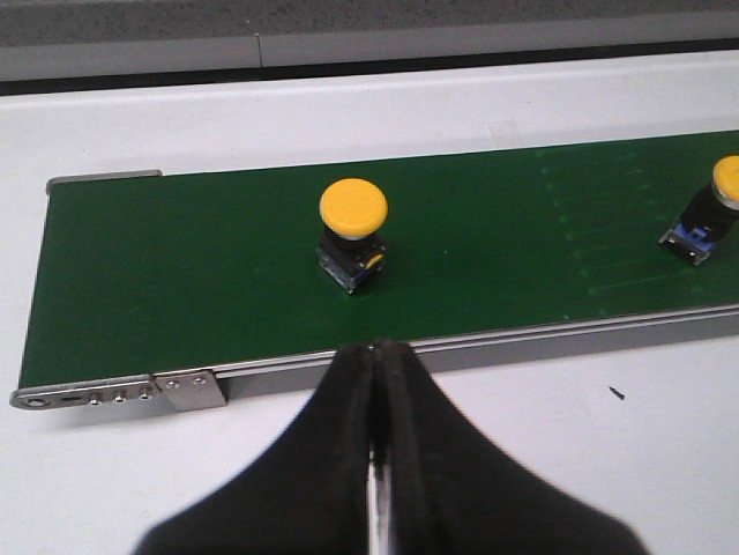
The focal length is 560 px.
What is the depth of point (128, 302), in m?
0.36
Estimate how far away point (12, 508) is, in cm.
35.6
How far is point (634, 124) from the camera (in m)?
0.56
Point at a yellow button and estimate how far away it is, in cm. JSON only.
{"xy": [352, 207], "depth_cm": 31.6}
